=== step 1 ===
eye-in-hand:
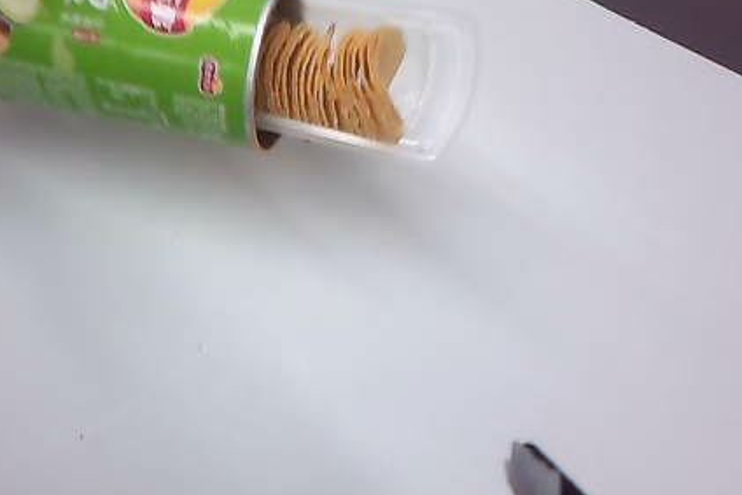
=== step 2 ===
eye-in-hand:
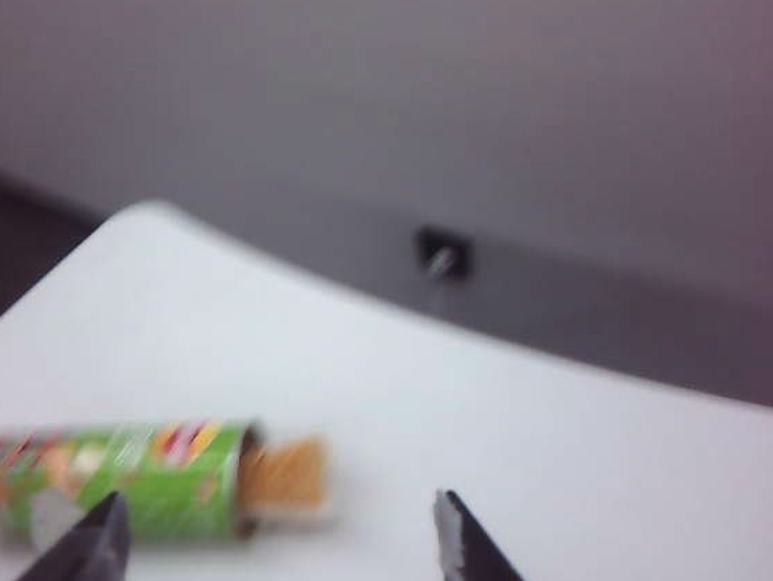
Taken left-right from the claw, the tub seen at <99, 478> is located 146 millimeters left.
